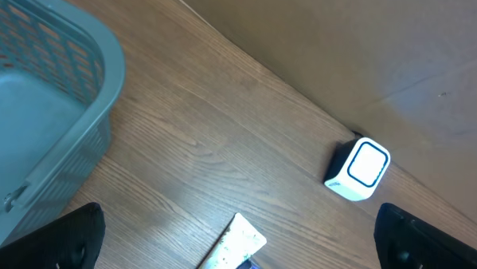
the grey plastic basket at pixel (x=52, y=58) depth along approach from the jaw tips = 28.7 cm.
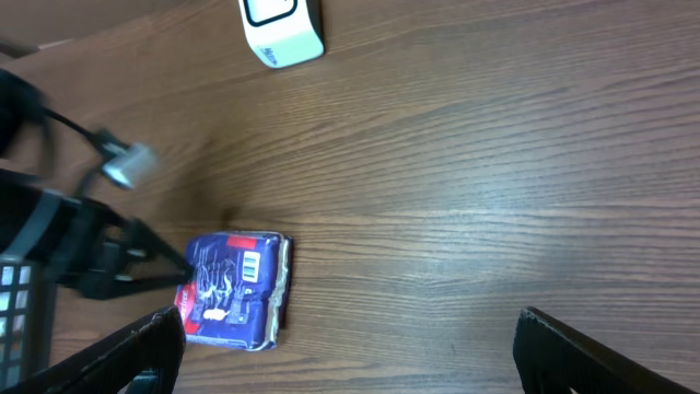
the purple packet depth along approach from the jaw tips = 24.2 cm.
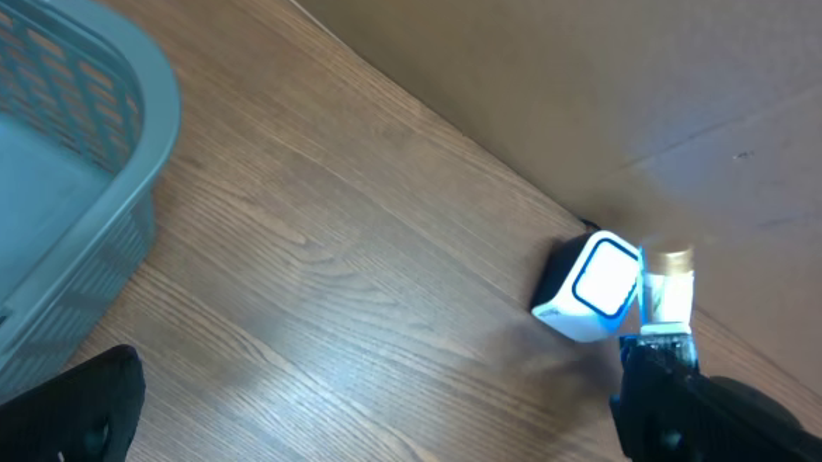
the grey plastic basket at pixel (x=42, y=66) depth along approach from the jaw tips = 25.4 cm.
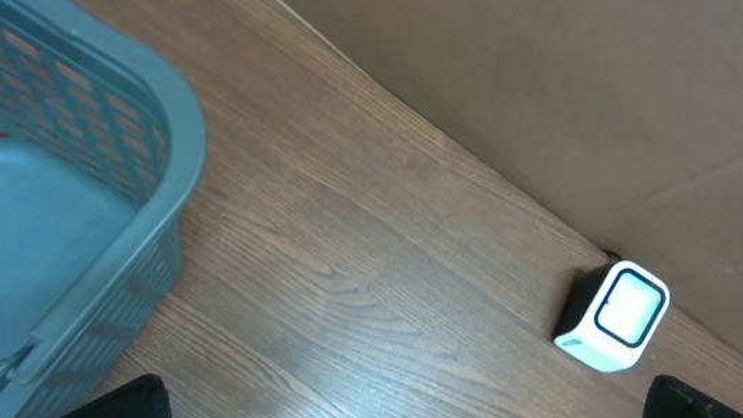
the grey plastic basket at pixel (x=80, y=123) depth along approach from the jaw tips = 28.2 cm.
